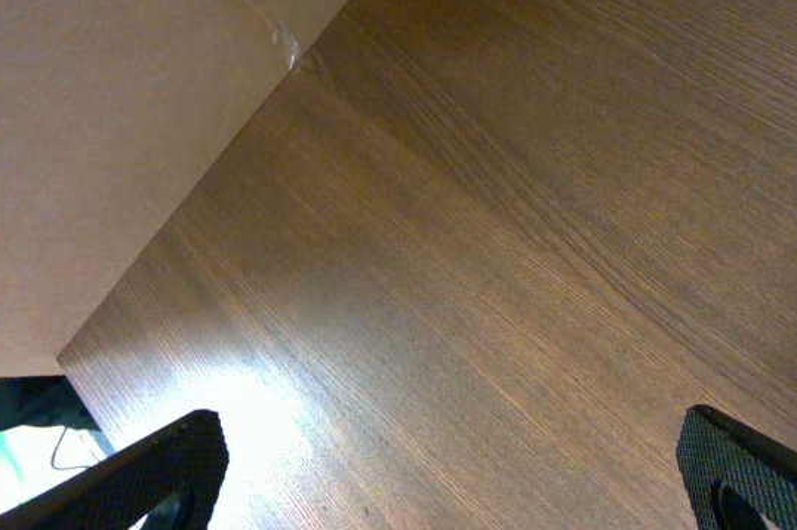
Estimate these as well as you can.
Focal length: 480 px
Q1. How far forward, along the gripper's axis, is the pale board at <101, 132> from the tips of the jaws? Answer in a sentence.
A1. Projected onto the approach axis, the distance from the fingertips to the pale board at <101, 132> comes to 0.308 metres.

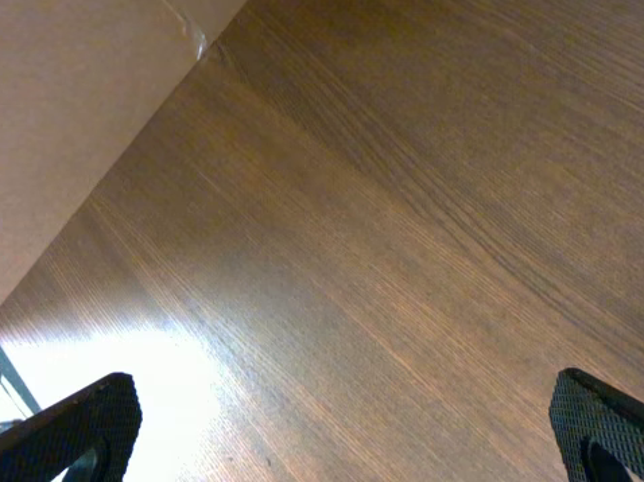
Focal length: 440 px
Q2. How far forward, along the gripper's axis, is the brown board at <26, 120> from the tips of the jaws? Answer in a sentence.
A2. Projected onto the approach axis, the distance from the fingertips to the brown board at <26, 120> comes to 0.309 metres.

